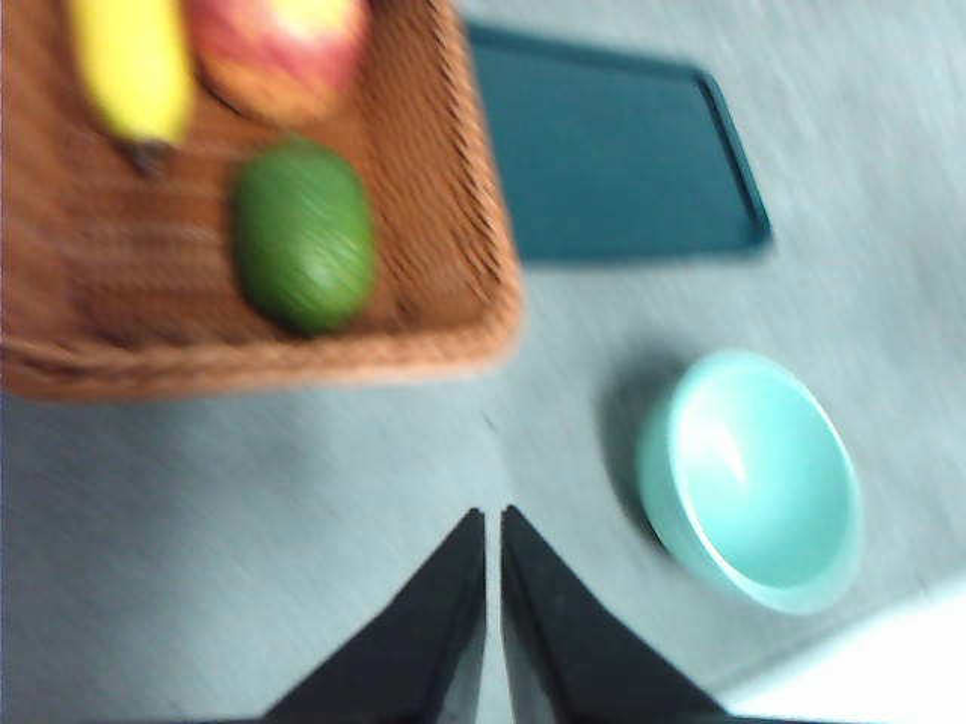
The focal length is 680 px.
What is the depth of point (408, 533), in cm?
29.5
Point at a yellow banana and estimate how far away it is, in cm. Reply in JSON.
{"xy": [133, 68], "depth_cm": 25.6}
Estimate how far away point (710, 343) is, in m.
0.426
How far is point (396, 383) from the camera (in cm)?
31.6
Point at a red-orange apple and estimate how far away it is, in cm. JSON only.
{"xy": [283, 52], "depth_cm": 27.5}
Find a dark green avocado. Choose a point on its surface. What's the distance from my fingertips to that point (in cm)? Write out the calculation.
Where the fingertips would meet: at (499, 527), depth ≈ 12.3 cm
Dark green avocado: at (304, 233), depth ≈ 25.5 cm
Ahead = object depth - fingertip depth = 25.5 - 12.3 = 13.2 cm
Right of the fingertips ≈ -7.2 cm
Down from the fingertips ≈ -7.8 cm
Total distance = sqrt(ahead^2 + right^2 + down^2) = sqrt(13.2^2 + (-7.2)^2 + (-7.8)^2) = 16.9 cm
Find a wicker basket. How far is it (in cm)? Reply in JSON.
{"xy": [455, 288], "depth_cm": 30.2}
